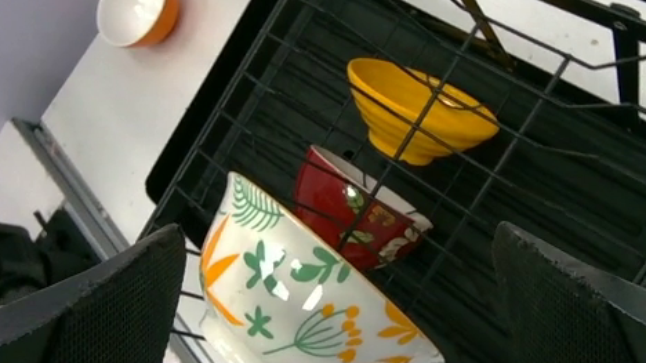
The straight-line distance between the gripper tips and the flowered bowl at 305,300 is 49 mm.
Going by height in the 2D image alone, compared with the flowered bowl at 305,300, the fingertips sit higher.
